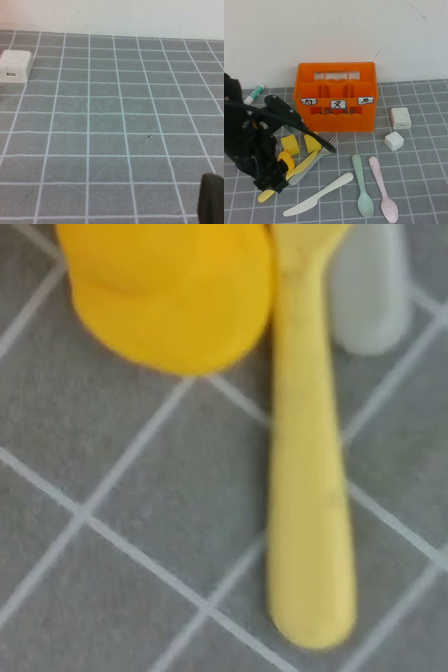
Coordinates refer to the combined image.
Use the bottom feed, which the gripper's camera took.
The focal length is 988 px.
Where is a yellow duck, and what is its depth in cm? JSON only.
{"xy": [169, 262], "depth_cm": 21.3}
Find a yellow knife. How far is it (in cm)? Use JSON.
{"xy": [307, 392], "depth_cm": 24.1}
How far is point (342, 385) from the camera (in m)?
0.251
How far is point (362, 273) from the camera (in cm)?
23.5
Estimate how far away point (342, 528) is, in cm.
24.8
